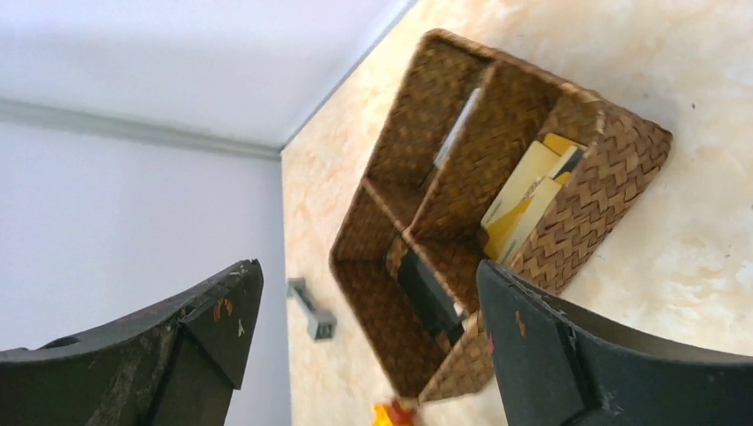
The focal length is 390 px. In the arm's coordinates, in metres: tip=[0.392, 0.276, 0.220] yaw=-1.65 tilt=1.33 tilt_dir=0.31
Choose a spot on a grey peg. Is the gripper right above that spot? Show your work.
Grey peg: pixel (322, 321)
Spot straight below the gripper: (617, 287)
Gap right in the picture: about -0.393 m
Gap up in the picture: about -0.030 m
Picture right, in the arm's axes = (cos(yaw), sin(yaw)) = (cos(-1.65), sin(-1.65)) = (-0.079, -0.997)
Picture up, in the arm's axes = (-sin(yaw), cos(yaw)) = (0.997, -0.079)
Move = gap right * picture right + gap up * picture up = -0.393 * (-0.079, -0.997) + (-0.030) * (0.997, -0.079) = (0.001, 0.394) m
Goal = tip + move = (0.392, 0.276) + (0.001, 0.394) = (0.393, 0.670) m
Distance to move = sqrt(0.001^2 + 0.394^2) = 0.394 m
Lined up (within 0.02 m)? 0.394 >= 0.02, so no
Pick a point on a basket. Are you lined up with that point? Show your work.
Basket: pixel (427, 200)
Spot straight below the gripper: (617, 287)
Gap right in the picture: about -0.093 m
Gap up in the picture: about 0.069 m
Picture right, in the arm's axes = (cos(yaw), sin(yaw)) = (cos(-1.65), sin(-1.65)) = (-0.079, -0.997)
Picture up, in the arm's axes = (-sin(yaw), cos(yaw)) = (0.997, -0.079)
Move = gap right * picture right + gap up * picture up = -0.093 * (-0.079, -0.997) + 0.069 * (0.997, -0.079) = (0.076, 0.087) m
Goal = tip + move = (0.392, 0.276) + (0.076, 0.087) = (0.468, 0.363) m
Distance to move = sqrt(0.076^2 + 0.087^2) = 0.116 m
Lined up (within 0.02 m)? 0.116 >= 0.02, so no
